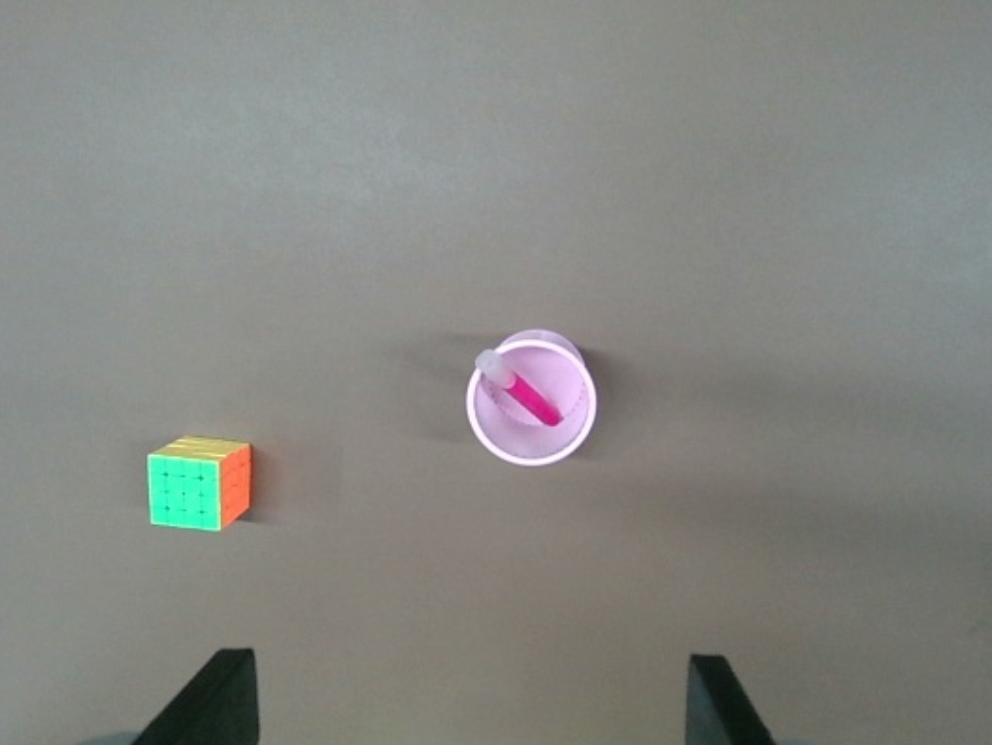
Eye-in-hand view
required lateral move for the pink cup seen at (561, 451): Right
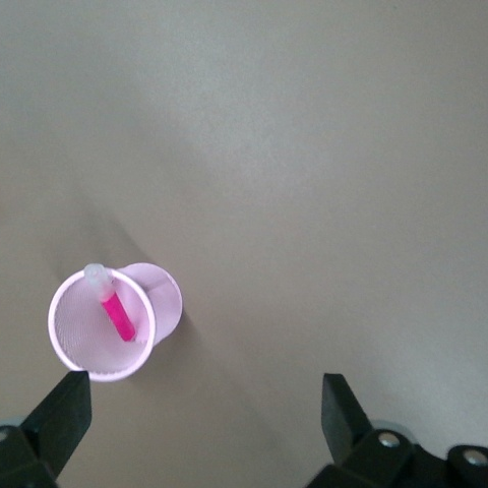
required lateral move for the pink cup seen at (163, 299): Left
